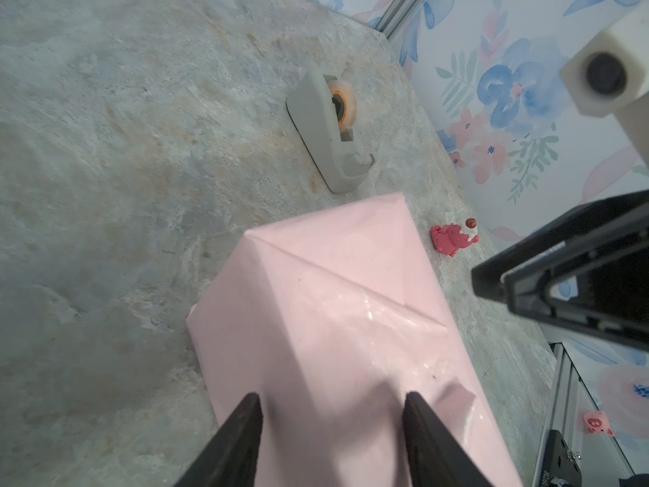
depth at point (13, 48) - 18.4 centimetres
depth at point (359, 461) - 7.4 centimetres
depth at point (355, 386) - 8.1 centimetres
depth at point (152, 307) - 17.2 centimetres
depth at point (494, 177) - 54.3 centimetres
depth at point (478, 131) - 54.4 centimetres
